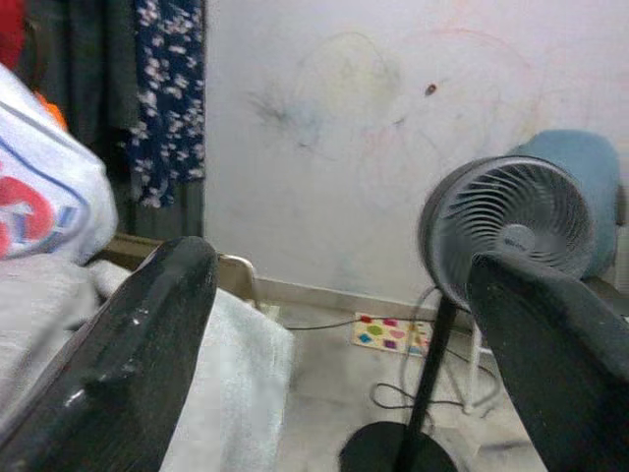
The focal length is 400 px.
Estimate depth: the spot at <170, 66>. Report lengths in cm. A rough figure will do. 100
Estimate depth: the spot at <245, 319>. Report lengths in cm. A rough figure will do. 30
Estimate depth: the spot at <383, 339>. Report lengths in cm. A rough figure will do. 141
